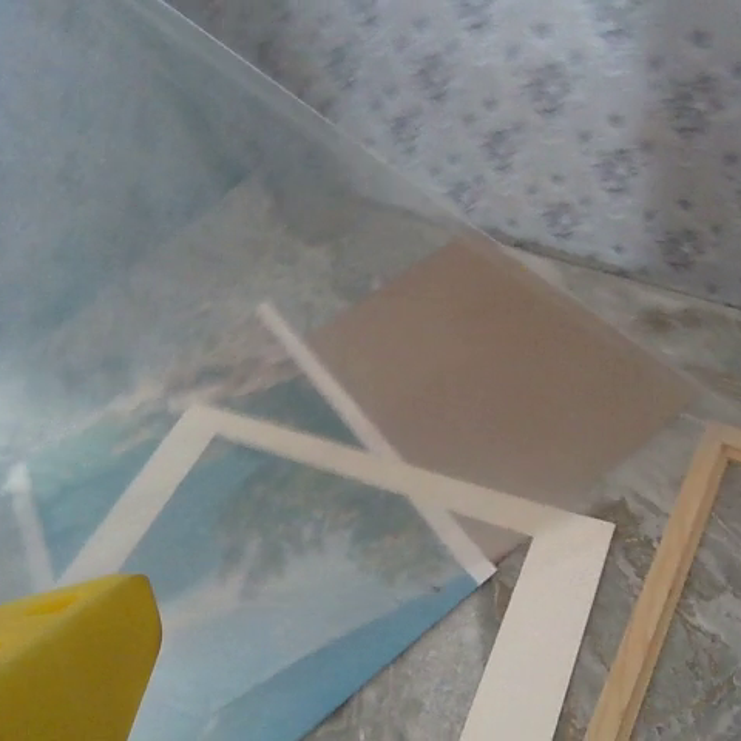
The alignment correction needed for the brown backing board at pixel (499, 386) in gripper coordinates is 43 millimeters right and 156 millimeters down.
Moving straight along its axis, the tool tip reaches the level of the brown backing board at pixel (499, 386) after 384 millimeters.
